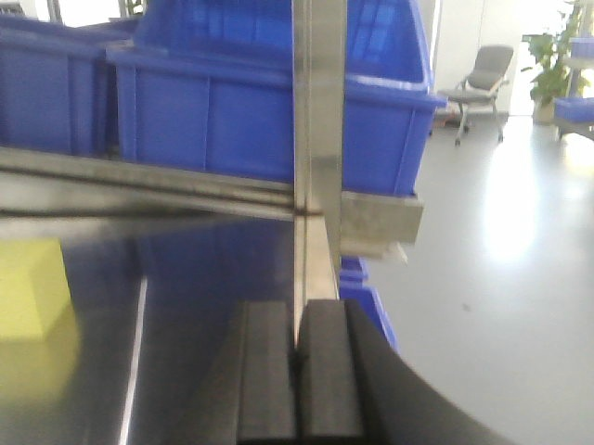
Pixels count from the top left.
what depth is the point at x=20, y=177 at 24.8 in.
How far away from the viewer does the point at x=251, y=420 sit? 3.1 in.
Which is nearest the camera out of the point at x=239, y=100 and the point at x=432, y=304? The point at x=239, y=100.
Which is farther out, the point at x=225, y=25 or the point at x=410, y=137? The point at x=225, y=25.
How far back from the lens is the point at x=534, y=335? 68.2 in.
